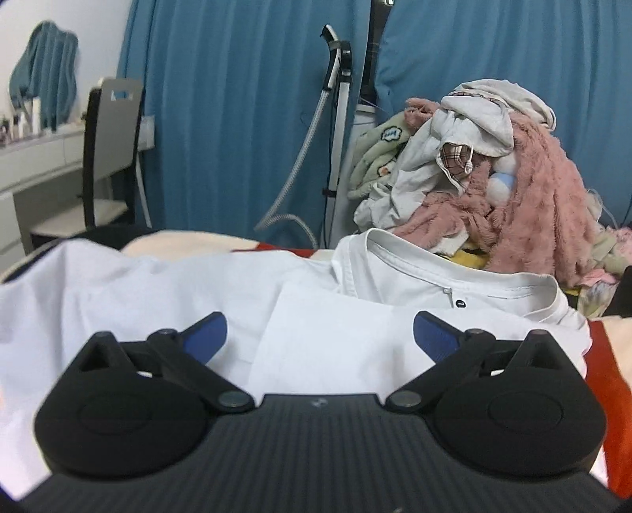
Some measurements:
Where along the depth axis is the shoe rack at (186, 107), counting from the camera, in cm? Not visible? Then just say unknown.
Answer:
unknown
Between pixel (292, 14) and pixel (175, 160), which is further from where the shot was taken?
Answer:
pixel (175, 160)
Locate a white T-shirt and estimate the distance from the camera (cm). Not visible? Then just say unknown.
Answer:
(328, 339), 19.5 cm
